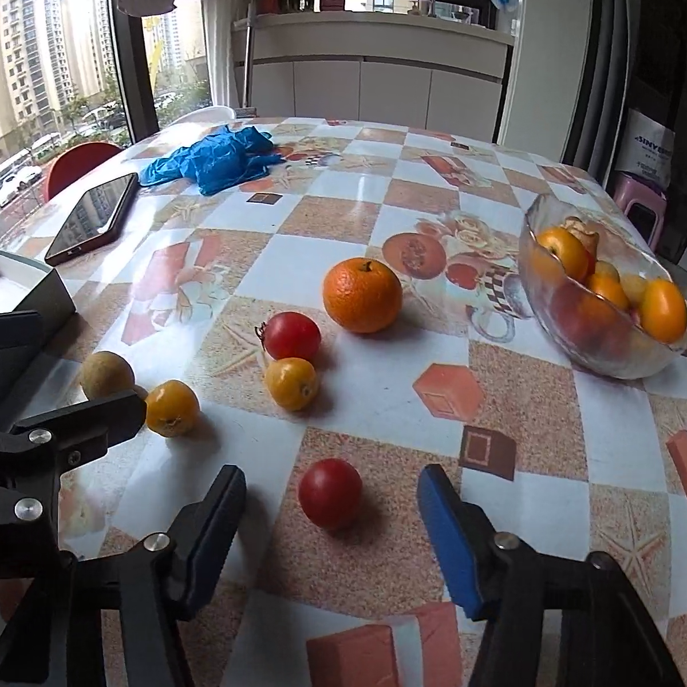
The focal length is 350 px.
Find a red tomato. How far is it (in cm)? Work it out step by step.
Position in the image: (331, 485)
Endpoints: (297, 494), (361, 494)
Apparent size = 361 - 297 = 64 px
Physical size ≈ 2.0 cm
Distance = focal length * physical size / apparent size = 350 * 2.0 / 64 = 10.9 cm
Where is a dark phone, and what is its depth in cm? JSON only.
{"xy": [92, 224], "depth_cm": 24.3}
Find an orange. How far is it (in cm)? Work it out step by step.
Position in the image: (362, 293)
Endpoints: (323, 295), (402, 295)
Apparent size = 402 - 323 = 79 px
Physical size ≈ 3.6 cm
Distance = focal length * physical size / apparent size = 350 * 3.6 / 79 = 15.9 cm
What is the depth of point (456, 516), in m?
0.084
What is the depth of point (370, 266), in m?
0.153
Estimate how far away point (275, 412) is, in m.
0.143
